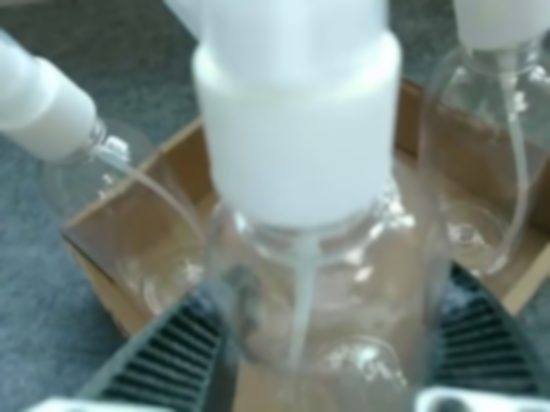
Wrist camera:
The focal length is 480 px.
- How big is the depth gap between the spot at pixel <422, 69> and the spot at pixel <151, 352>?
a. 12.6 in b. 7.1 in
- b
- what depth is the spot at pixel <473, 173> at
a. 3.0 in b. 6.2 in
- b
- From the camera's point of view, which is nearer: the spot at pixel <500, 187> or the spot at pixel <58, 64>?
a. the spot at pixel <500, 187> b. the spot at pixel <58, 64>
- a
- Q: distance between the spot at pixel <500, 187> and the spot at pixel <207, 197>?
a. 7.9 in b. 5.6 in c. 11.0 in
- b
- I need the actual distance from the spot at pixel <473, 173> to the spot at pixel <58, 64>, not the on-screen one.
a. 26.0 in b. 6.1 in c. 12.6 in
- c
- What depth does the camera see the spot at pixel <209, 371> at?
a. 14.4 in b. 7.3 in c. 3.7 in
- c
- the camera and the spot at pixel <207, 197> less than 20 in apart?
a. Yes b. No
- a
